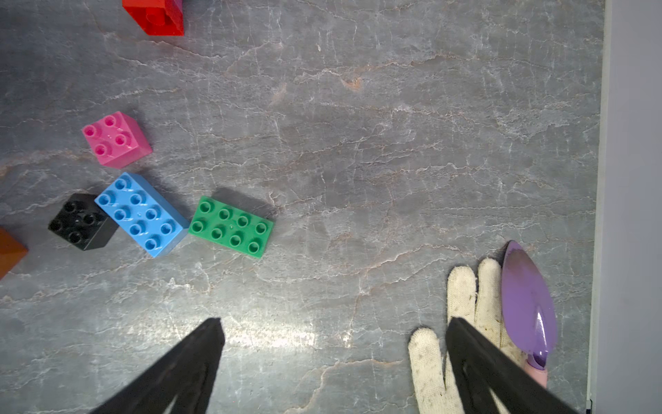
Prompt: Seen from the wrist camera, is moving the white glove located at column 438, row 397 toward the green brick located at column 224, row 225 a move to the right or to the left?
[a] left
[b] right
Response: a

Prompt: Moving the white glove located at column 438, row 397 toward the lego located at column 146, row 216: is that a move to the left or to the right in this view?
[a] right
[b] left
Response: b

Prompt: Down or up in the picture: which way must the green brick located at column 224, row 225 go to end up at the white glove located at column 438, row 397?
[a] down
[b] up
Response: a

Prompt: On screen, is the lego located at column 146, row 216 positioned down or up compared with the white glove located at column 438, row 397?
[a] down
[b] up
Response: b

